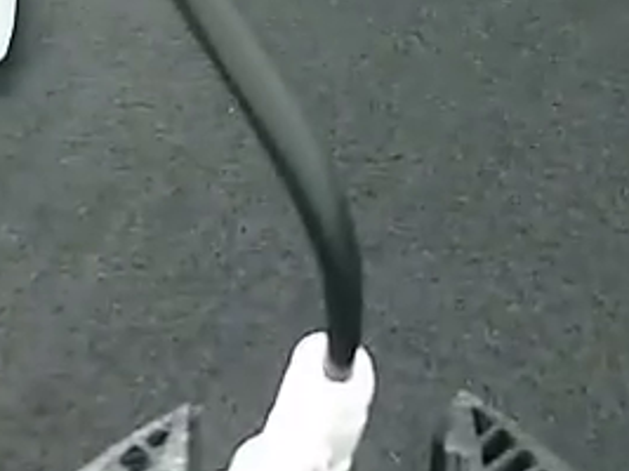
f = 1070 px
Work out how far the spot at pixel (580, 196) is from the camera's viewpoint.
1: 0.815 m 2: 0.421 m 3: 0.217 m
3: 0.217 m
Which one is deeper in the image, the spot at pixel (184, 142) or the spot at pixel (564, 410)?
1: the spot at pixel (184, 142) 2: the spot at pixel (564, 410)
1: the spot at pixel (184, 142)
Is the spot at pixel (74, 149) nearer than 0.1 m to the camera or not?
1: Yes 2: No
2: No
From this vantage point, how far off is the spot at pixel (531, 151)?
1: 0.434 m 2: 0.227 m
2: 0.227 m
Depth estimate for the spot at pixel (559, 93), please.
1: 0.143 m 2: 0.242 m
2: 0.242 m
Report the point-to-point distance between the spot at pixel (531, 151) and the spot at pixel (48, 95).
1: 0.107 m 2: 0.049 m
1: 0.107 m
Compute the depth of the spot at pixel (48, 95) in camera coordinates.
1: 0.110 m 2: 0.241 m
2: 0.241 m
